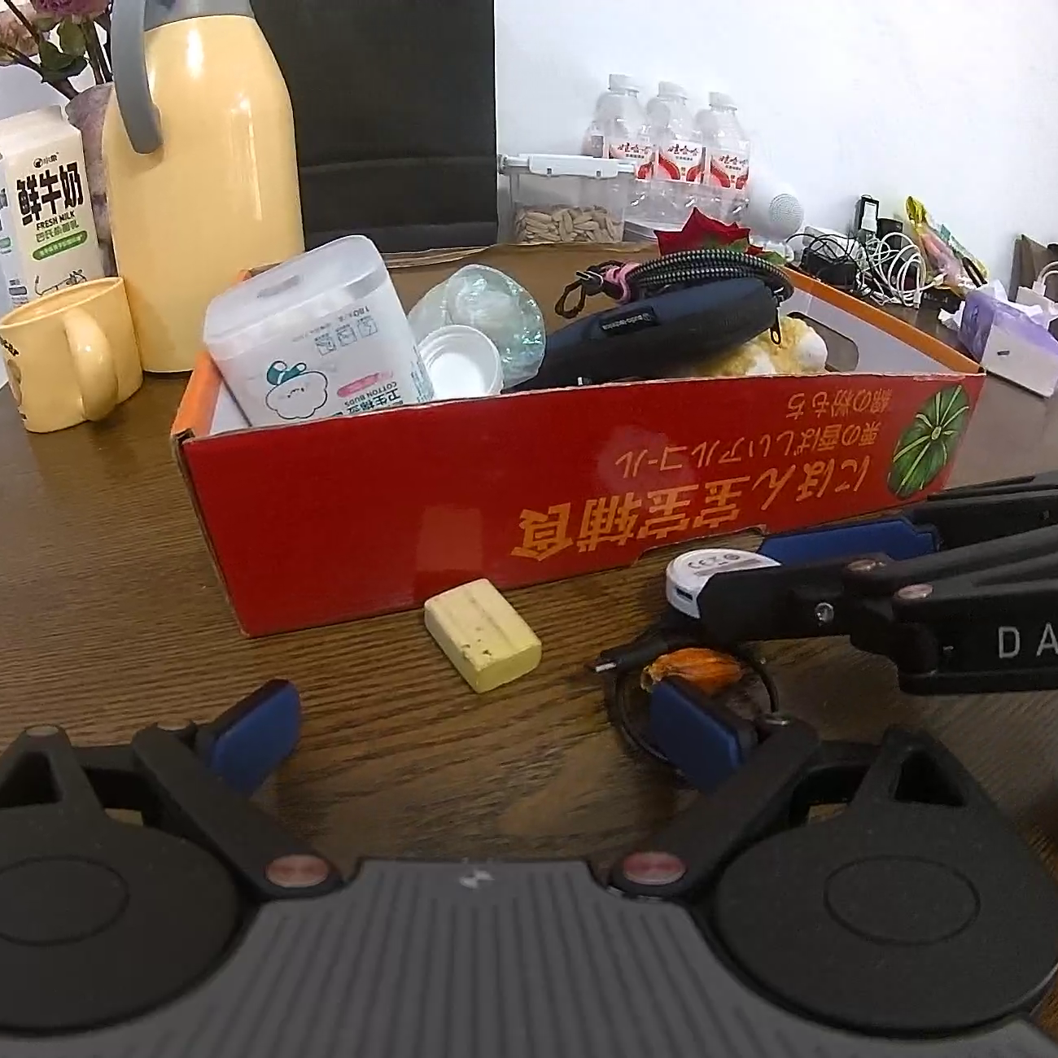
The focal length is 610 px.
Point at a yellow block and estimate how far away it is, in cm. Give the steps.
Position in the image: (482, 636)
Opposite edges: (448, 658), (514, 610)
Size in pixels = sqrt((514 - 448)^2 + (658 - 610)^2) = 82 px
Physical size: about 2.3 cm
Distance = focal length * physical size / size in pixels = 610 * 2.3 / 82 = 17.1 cm
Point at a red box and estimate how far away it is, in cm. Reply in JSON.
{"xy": [563, 487], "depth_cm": 17.5}
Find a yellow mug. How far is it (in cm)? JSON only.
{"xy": [67, 353], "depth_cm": 29.1}
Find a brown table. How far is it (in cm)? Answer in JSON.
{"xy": [34, 570], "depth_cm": 21.1}
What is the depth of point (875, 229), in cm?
62.2
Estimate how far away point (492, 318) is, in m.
0.267
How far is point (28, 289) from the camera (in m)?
0.352
